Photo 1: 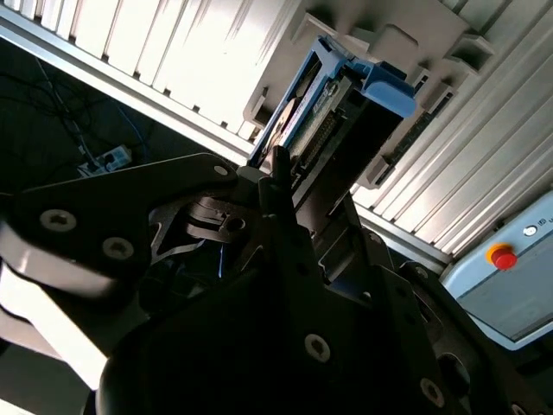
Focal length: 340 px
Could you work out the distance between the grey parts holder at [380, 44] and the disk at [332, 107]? 16.4 cm
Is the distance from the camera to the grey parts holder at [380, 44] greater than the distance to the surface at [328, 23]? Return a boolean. false
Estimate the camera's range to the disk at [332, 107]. 12.9 cm
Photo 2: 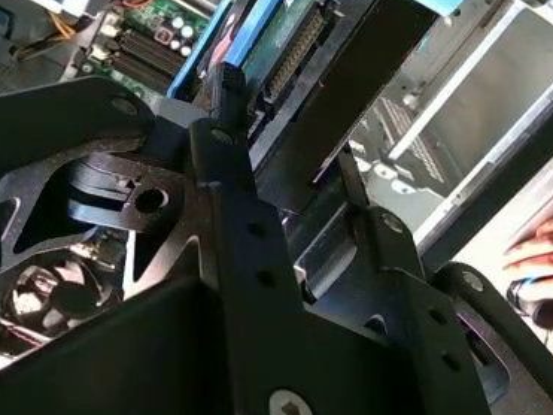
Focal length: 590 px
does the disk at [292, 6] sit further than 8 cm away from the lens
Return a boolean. true
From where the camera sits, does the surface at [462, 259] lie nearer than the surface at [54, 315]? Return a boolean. false
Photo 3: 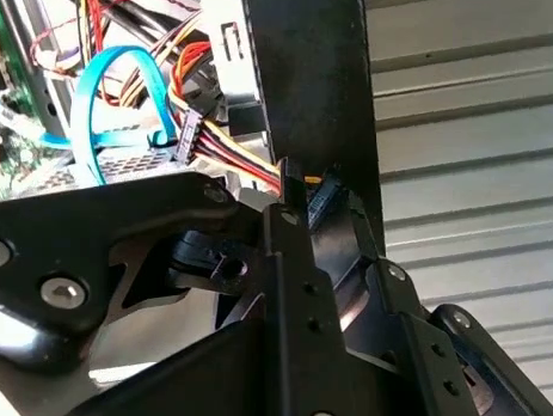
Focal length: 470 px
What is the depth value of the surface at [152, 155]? 23.6 cm
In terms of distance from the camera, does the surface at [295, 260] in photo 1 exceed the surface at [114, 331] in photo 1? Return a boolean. true
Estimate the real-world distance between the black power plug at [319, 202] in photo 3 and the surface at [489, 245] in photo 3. 27.8 cm
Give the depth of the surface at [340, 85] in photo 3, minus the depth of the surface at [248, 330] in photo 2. 7.8 cm
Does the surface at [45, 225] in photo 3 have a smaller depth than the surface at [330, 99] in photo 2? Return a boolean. true
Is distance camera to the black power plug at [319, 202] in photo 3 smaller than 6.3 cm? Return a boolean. false
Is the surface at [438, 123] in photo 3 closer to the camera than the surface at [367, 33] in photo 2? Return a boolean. false
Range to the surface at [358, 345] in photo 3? 11.2 cm
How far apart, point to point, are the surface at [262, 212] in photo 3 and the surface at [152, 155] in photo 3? 12.7 cm
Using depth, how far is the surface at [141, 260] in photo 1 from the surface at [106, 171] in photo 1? 147.3 cm
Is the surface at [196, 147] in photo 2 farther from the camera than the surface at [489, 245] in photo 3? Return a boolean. false
